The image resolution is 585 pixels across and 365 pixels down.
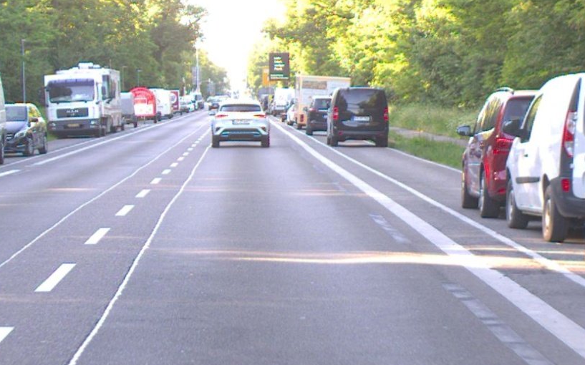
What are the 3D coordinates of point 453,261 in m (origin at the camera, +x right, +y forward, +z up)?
(1.44, 22.00, -0.70)

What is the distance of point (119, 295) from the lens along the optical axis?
18.1 m

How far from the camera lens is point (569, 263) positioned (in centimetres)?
2189

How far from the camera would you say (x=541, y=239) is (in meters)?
25.5

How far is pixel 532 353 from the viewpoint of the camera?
14266mm

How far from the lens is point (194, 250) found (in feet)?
76.2

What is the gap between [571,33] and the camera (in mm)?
69725

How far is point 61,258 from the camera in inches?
873

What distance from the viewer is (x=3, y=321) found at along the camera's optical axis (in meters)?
16.1

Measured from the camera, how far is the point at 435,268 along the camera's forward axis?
2073 cm

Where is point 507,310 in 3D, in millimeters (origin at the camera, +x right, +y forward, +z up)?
(1472, 16878, -876)
